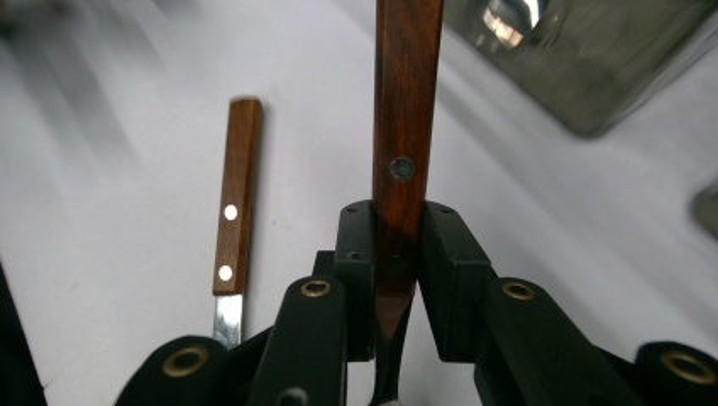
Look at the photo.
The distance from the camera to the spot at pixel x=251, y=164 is 17.6 centimetres.
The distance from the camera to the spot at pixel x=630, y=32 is 10.7 centimetres.
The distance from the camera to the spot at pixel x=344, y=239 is 7.8 centimetres.
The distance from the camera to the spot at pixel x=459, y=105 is 17.4 centimetres.
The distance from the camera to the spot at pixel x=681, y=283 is 13.5 centimetres.
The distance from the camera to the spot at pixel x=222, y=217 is 16.8 centimetres.
